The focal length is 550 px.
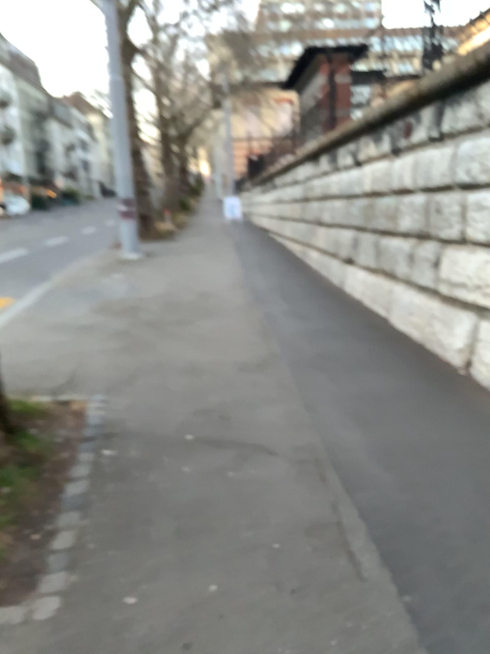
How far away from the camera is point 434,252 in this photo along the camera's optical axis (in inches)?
188

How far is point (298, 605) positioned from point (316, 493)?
72cm

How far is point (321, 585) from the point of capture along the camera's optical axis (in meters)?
2.10

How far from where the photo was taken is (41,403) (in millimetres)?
3941

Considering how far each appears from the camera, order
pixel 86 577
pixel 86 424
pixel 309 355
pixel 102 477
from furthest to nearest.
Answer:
pixel 309 355 > pixel 86 424 > pixel 102 477 > pixel 86 577

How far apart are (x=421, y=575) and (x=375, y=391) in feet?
6.21

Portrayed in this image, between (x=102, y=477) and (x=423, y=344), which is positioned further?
(x=423, y=344)

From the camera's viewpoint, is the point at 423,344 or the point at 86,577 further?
the point at 423,344

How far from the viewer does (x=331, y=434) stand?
3.30 metres

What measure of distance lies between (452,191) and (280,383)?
7.04 ft

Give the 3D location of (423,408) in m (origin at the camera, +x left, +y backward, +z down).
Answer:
(-1.15, -3.56, 0.57)

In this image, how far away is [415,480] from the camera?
2.73 meters

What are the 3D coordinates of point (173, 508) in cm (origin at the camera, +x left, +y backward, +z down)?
(34, -265, 90)

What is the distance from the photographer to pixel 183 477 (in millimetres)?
2910

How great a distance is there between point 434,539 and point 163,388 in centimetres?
236

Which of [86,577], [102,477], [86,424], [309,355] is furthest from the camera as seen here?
[309,355]

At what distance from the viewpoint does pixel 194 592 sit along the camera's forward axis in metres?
2.11

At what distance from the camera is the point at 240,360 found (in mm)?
4668

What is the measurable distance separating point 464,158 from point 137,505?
11.7ft

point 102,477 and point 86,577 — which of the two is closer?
point 86,577

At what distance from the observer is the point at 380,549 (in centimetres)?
225

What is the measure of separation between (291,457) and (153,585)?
111cm

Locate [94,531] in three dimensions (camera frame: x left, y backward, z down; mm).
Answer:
(685, -2541, 969)
